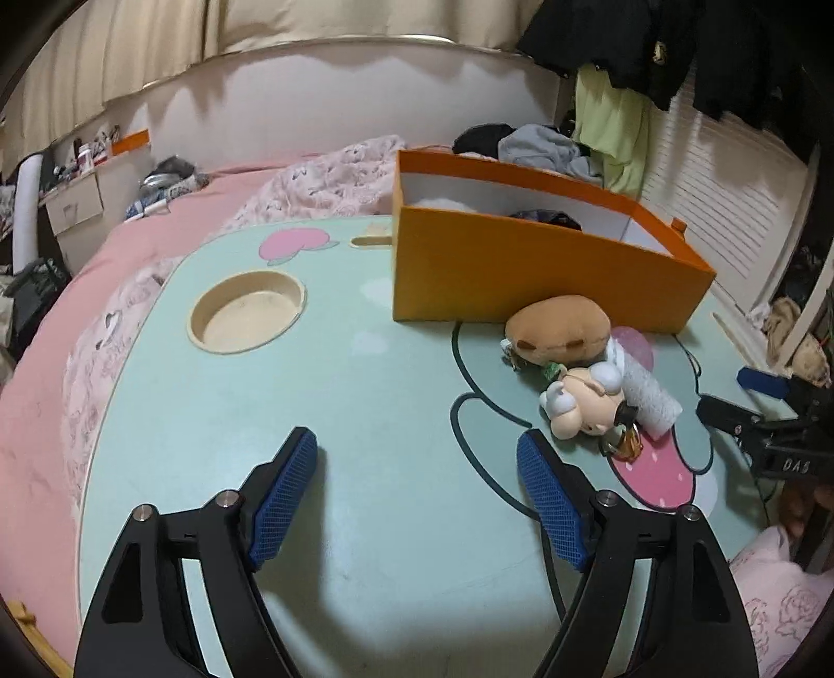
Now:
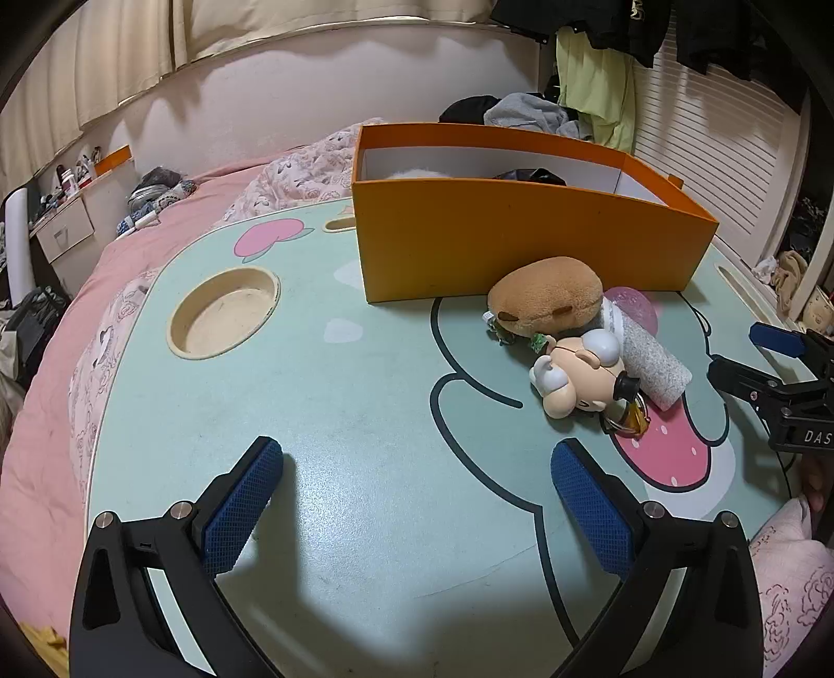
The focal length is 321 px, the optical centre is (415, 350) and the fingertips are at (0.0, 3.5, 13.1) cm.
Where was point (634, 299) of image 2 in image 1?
[634, 339]
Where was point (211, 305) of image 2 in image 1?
[232, 302]
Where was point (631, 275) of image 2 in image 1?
[633, 317]
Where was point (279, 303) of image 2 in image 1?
[306, 309]
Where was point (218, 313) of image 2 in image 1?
[238, 311]
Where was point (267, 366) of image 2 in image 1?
[293, 369]
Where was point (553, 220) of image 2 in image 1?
[569, 262]
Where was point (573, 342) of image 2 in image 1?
[582, 372]
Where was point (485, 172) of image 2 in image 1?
[508, 208]
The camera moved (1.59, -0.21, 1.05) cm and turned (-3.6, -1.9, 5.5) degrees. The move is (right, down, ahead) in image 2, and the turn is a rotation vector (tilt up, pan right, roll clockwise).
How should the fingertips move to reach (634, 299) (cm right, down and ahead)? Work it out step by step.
Same point in image 1: (634, 339)
Lens distortion: too large to triangulate
Estimated depth: about 15.3 cm
Right of the camera: about 12.7 cm
Down from the camera: about -3.0 cm
Offset = (right, down, depth) - fingertips = (12.7, -3.0, 15.3) - (0.0, 3.5, 13.1) = (12.7, -6.5, 2.2) cm
Would the fingertips close on that exact spot? no
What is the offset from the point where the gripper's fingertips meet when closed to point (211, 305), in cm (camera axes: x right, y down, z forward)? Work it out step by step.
Same point in image 1: (232, 302)
Lens distortion: too large to triangulate
Estimated depth: about 18.1 cm
Right of the camera: about -13.5 cm
Down from the camera: about -3.0 cm
Offset = (right, down, depth) - fingertips = (-13.5, -3.0, 18.1) - (0.0, 3.5, 13.1) = (-13.5, -6.5, 5.0) cm
Would the fingertips close on that exact spot? no
